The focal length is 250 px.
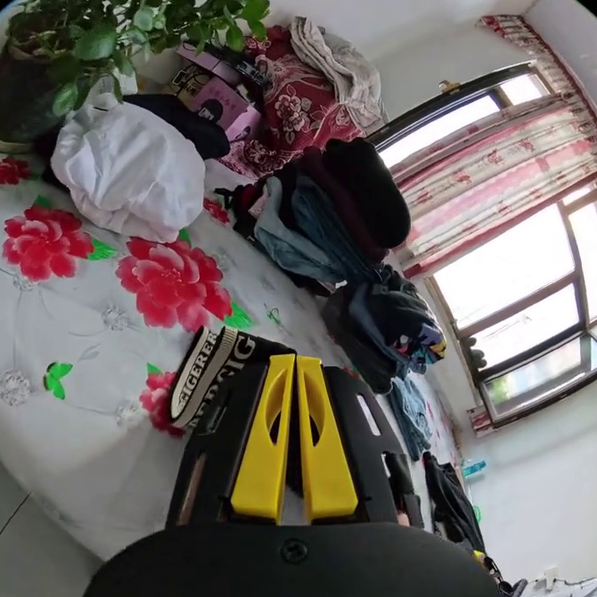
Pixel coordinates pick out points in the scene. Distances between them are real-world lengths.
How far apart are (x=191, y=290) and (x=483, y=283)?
2.76m

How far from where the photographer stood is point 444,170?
1716 mm

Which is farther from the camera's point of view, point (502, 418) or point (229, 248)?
point (502, 418)

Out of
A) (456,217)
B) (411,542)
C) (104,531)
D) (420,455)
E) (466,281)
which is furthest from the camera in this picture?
(466,281)

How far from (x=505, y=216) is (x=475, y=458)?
2.56m

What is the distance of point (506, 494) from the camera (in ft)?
4.76

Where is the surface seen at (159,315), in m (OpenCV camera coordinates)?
(-0.217, 0.019, 0.359)

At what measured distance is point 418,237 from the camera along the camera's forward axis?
2.00 metres

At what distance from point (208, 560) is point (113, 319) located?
35.3 centimetres

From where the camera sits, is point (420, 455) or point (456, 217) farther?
point (456, 217)

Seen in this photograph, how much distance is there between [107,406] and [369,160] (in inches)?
29.29

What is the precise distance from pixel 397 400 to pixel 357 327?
43.5 cm

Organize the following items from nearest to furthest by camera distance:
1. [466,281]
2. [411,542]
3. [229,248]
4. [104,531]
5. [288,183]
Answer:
[411,542], [104,531], [229,248], [288,183], [466,281]

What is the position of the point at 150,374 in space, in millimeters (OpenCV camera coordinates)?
(-202, 93, 293)

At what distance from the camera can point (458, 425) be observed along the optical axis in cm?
243.7

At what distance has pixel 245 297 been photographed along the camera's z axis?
56.8 cm

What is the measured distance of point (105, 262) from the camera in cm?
32.7

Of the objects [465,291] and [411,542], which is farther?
[465,291]

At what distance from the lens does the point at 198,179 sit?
481 millimetres

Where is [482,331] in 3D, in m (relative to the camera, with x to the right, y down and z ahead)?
(2.100, 0.274, 2.403)

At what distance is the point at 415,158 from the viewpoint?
1723 millimetres

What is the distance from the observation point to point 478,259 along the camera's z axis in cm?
214.3

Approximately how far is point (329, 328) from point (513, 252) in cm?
238.6
